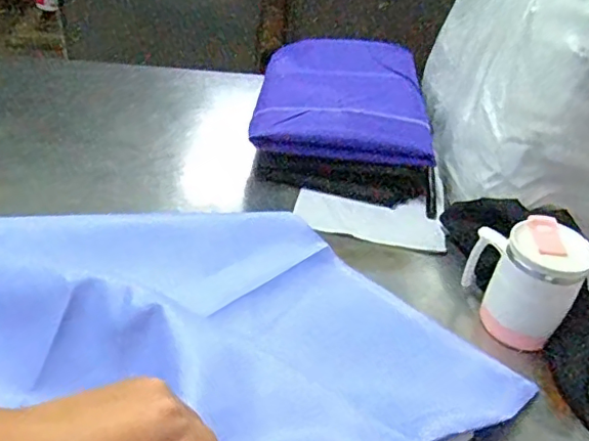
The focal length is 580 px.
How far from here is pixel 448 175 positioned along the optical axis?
2.886 ft

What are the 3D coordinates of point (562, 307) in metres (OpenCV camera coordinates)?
(0.295, 0.096, 0.634)

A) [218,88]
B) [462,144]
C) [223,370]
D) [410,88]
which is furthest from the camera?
[218,88]

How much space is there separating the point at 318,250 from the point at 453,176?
237 millimetres

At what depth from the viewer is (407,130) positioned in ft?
2.866

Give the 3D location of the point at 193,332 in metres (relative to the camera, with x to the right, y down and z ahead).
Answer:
(-0.084, 0.092, 0.479)

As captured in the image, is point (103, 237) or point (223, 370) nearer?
point (223, 370)

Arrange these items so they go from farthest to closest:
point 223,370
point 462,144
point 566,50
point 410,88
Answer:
point 410,88 → point 462,144 → point 566,50 → point 223,370

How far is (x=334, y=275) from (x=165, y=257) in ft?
0.675

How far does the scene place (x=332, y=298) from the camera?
27.03 inches

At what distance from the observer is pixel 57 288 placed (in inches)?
21.19

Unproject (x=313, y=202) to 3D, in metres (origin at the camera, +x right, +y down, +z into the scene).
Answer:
(0.029, -0.027, 0.858)

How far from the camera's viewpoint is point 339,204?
0.860 m

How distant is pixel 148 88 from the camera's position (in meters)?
1.055

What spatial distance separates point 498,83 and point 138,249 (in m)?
0.496

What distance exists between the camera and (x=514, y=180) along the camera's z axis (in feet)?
2.426

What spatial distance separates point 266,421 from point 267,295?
25.7 centimetres

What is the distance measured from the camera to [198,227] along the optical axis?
72.1 centimetres

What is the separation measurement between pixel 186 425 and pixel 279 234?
44.7 cm

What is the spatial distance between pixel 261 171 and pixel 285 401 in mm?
457

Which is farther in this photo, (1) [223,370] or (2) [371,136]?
(2) [371,136]

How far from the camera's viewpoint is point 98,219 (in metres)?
0.709

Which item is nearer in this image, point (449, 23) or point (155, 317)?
point (155, 317)
